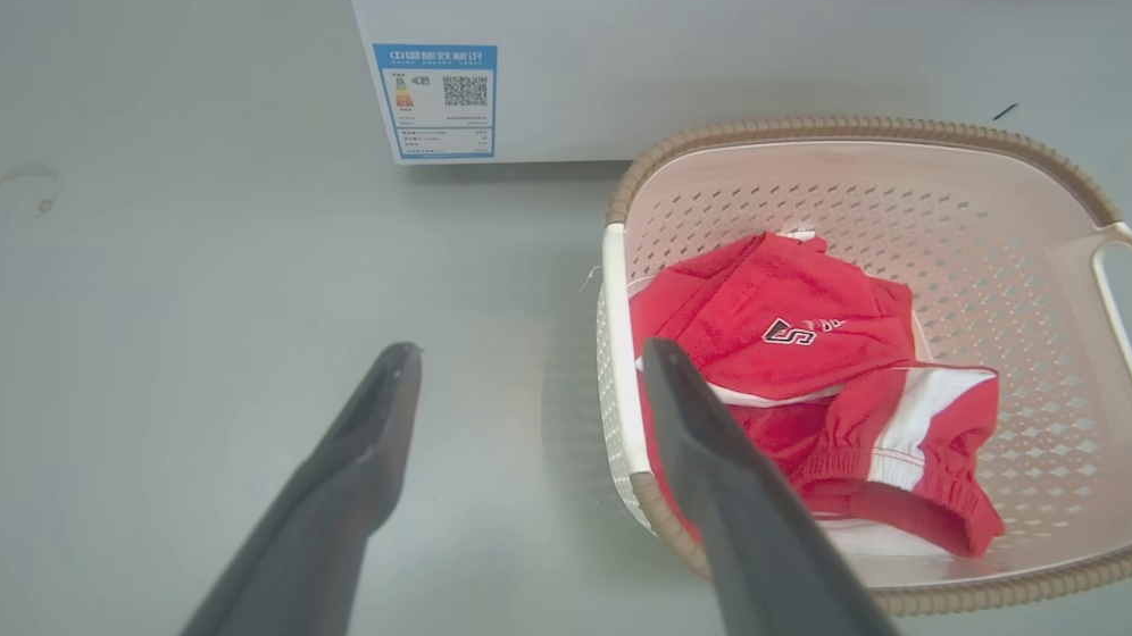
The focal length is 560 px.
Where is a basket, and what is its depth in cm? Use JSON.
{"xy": [948, 204], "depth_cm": 35.6}
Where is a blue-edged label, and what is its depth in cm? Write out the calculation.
Pixel: (438, 77)
Endpoints: (386, 101), (494, 101)
Size in the image = 494 - 386 = 108 px
Real size ≈ 6.7 cm
Distance = focal length × real size / size in the image = 560 × 6.7 / 108 = 34.7 cm
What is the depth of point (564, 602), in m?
0.353
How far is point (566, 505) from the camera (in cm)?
37.1
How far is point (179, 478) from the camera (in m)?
0.359
